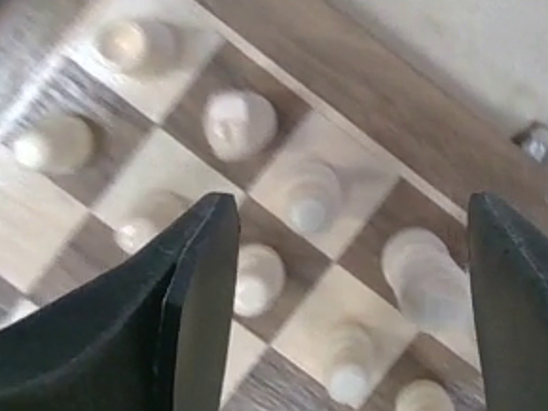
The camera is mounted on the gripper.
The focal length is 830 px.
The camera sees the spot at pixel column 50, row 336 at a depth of 8.7 cm.
